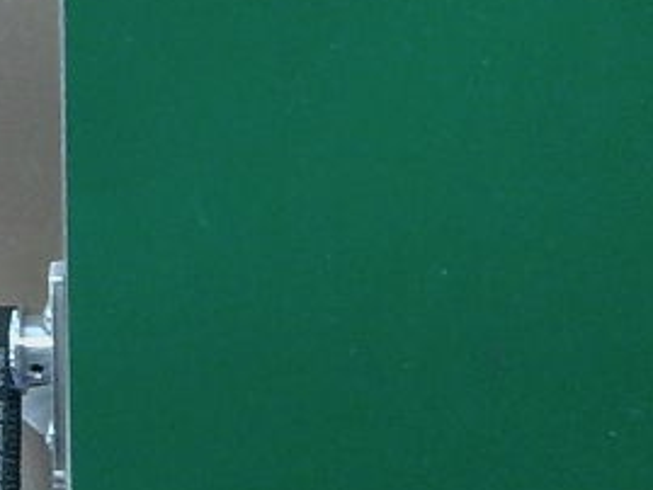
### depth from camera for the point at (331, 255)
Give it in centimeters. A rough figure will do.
about 22 cm

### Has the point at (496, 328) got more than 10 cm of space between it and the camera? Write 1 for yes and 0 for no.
1

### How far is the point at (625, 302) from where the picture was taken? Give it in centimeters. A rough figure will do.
about 23 cm

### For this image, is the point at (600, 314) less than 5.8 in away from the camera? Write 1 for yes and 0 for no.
0

